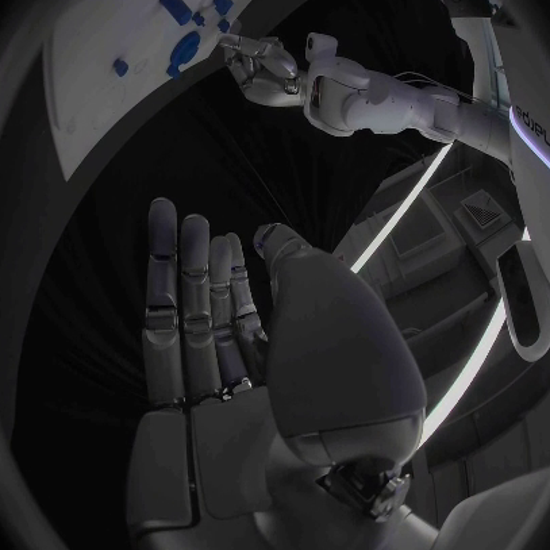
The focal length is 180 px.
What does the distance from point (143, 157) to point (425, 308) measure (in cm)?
251.5

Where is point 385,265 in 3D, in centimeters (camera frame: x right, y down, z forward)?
(136.5, -9.5, 200.6)

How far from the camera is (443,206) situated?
5.735 ft

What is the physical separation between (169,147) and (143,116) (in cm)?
10.6

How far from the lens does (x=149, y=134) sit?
31.5 cm

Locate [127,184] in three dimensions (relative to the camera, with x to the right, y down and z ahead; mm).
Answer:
(-330, -161, 313)

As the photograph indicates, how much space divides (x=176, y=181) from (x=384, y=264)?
7.479ft

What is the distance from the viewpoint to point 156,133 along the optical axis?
32.8 centimetres

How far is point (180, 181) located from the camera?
0.42 metres

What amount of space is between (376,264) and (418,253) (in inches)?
21.51

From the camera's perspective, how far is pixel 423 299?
1.73 m

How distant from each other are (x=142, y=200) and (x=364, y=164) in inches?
42.46

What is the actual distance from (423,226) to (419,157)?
114.7 centimetres

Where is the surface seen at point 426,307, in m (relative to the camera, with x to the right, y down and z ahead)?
(1.764, 0.304, 1.679)

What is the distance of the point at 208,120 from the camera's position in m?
0.42

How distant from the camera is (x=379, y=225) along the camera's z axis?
88.84 inches

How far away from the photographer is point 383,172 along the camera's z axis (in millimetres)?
1040

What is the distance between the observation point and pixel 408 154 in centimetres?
99.9
